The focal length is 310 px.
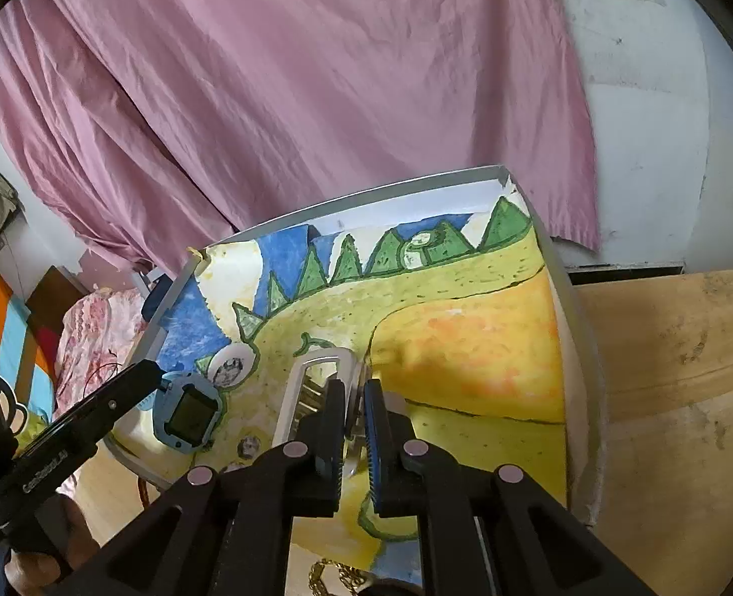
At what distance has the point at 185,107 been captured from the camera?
517mm

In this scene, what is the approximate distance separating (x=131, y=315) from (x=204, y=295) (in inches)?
47.32

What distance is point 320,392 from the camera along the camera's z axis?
0.15 m

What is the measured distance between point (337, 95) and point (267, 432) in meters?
0.63

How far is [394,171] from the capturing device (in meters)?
0.67

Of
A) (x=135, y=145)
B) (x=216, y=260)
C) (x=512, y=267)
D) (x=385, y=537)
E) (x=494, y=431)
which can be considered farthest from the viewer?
(x=135, y=145)

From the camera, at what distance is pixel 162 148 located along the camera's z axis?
56.4cm

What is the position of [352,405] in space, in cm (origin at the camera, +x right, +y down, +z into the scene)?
(-0.5, 4.5, 12.2)

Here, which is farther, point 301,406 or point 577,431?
point 301,406

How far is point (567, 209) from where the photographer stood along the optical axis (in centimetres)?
59.2

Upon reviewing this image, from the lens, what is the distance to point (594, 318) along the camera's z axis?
143 millimetres

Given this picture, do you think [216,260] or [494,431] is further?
[216,260]

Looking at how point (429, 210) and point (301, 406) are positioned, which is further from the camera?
point (429, 210)

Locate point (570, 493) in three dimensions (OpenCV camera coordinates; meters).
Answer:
(0.084, 0.077, 0.085)

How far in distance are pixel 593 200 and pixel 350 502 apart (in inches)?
29.50

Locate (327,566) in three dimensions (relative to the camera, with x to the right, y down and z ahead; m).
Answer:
(-0.018, 0.132, 0.108)

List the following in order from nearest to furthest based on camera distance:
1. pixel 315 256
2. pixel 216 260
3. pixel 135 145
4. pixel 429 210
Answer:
pixel 429 210, pixel 315 256, pixel 216 260, pixel 135 145

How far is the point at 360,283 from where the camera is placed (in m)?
0.23

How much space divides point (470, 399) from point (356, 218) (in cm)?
18.9

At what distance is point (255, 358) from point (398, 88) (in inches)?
21.88

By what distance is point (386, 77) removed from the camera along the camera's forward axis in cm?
48.6

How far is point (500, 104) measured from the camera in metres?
0.48

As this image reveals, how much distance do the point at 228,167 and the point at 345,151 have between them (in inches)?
11.17
